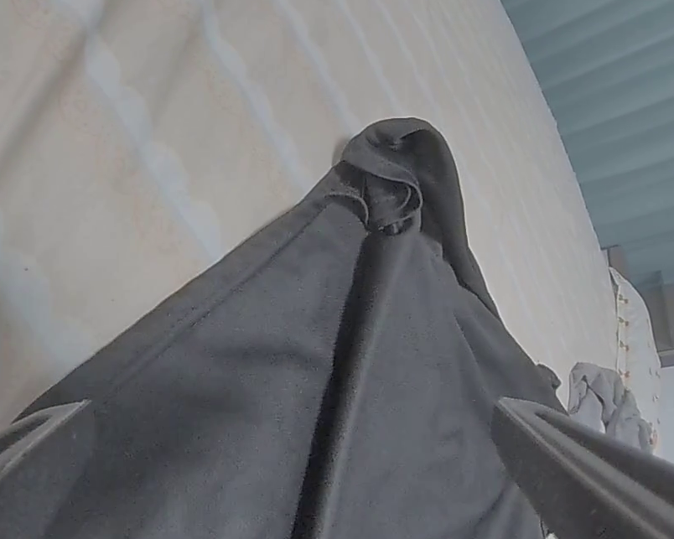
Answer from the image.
Input: Distance from the spot at (x=40, y=130) to the spot at (x=599, y=296)? Answer in mm. Number only.
Output: 1241
Input: Distance from the spot at (x=381, y=346) to the spot at (x=203, y=452)? Answer in mm. Number only.
Output: 128
Input: Distance from the spot at (x=279, y=292) to the spot at (x=23, y=323)? Answer in mm. Number only.
Output: 113
Input: When you look at this photo, can you tell me which of the two, the spot at (x=381, y=346) or the spot at (x=23, y=323), is positioned farther away from the camera that took it?
Output: spot at (x=381, y=346)
Input: How far does the spot at (x=572, y=158) lie from the point of view of this shot? Answer in mm. Number only.
Output: 1469
Input: Where along the depth axis is the spot at (x=203, y=452), counting from the camera? Answer in mm. Number only.
Output: 162
Input: Along the viewing direction, how far away is the spot at (x=40, y=130)? Answer in mm. Number only.
Output: 129
Input: Farther one, the spot at (x=599, y=296) or the spot at (x=279, y=292)?
Output: spot at (x=599, y=296)
